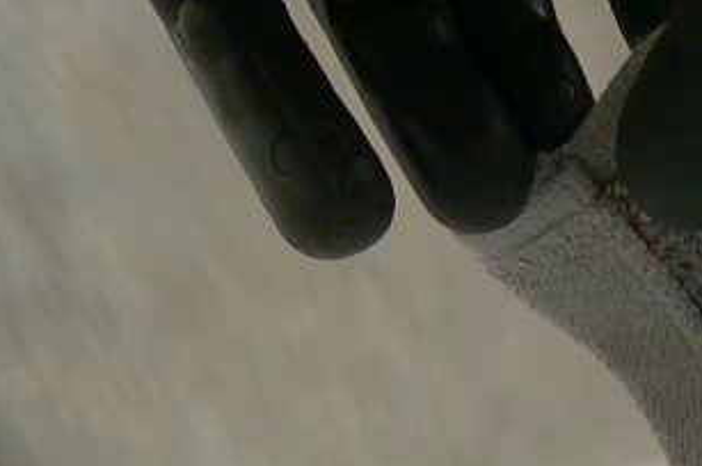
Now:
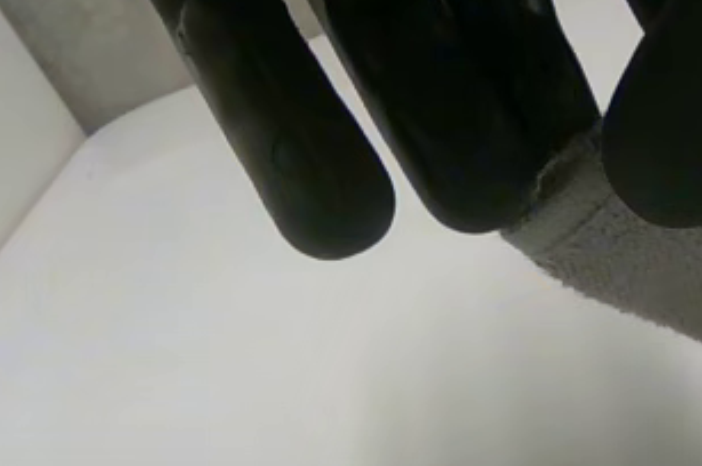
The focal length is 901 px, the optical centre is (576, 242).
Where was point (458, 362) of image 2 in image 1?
out of view
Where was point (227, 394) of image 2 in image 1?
out of view
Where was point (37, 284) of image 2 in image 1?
out of view
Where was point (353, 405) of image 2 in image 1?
out of view
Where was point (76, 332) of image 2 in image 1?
out of view
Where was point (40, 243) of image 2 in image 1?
out of view
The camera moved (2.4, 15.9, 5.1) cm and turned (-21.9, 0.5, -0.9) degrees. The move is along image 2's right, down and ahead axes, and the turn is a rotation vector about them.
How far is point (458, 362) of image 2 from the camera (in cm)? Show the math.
Match in image 1: out of view, so can't triangulate
Depth by eye ≈ 30.0 cm
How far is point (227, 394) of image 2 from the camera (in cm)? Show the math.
Match in image 1: out of view, so can't triangulate
Depth by eye ≈ 33.4 cm
